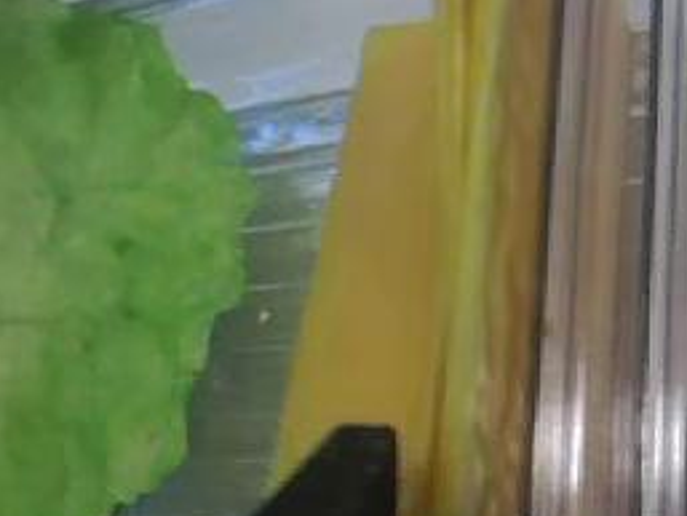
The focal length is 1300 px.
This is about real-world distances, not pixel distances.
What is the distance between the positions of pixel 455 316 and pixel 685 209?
4.6cm

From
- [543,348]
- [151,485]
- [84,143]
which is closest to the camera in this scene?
[543,348]

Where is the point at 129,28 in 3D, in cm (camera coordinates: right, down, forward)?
(-3.8, -4.1, 24.4)

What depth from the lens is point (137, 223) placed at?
0.804 ft

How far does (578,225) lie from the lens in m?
0.146

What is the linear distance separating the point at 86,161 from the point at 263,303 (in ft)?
0.140

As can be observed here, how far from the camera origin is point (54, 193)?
25.3 cm

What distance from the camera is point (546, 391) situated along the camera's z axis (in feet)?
0.454

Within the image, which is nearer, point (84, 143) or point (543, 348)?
point (543, 348)

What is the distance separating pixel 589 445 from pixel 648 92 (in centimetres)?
4.9

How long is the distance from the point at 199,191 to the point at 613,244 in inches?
4.10

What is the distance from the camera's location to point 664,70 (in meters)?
0.166

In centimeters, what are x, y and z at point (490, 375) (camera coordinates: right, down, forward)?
(1.5, 1.2, 13.6)

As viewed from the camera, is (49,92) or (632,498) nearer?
(632,498)

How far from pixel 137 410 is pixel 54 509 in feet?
0.076

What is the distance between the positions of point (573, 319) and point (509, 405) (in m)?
0.014

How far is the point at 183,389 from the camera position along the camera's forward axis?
227 millimetres

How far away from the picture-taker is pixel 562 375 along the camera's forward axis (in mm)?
141

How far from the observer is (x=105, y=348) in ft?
0.795

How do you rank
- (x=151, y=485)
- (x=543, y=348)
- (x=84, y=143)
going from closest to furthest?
1. (x=543, y=348)
2. (x=151, y=485)
3. (x=84, y=143)

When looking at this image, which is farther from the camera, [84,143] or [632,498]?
[84,143]

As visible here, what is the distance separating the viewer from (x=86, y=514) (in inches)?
9.06

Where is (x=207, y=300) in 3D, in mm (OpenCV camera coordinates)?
(-23, 7, 230)
